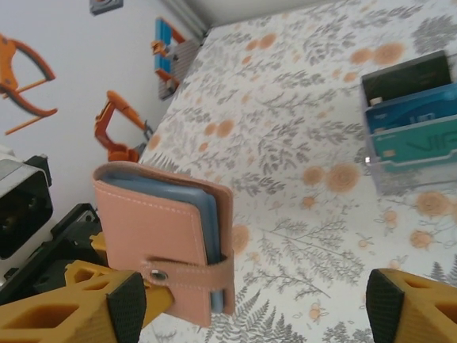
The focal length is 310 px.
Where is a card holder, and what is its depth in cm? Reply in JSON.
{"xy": [154, 238], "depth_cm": 16.5}
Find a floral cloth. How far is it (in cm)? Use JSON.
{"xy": [261, 121], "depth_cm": 52.9}
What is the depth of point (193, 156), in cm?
60.0
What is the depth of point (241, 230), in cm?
45.3
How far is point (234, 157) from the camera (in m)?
0.53
